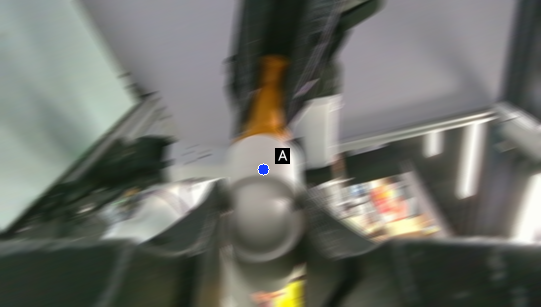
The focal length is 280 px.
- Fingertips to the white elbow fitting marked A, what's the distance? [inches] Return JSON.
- {"value_in": 1.2}
